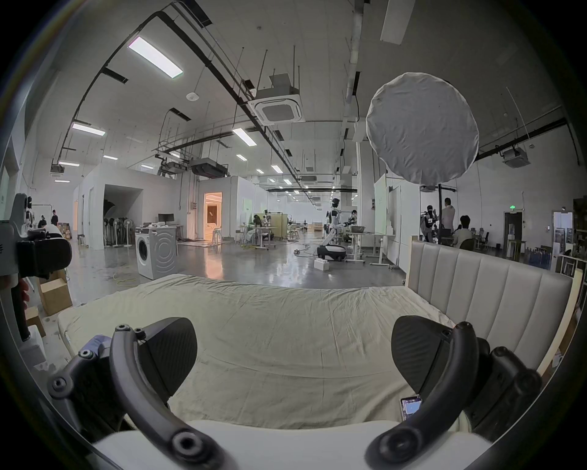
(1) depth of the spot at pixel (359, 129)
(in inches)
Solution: 149.5
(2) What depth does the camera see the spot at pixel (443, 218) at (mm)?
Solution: 3199
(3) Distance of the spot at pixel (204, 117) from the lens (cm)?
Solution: 521.0
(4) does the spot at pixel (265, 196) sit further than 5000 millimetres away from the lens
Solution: Yes.
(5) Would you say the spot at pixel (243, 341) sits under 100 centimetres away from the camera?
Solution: Yes.
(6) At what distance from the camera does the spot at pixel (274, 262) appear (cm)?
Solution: 405.8
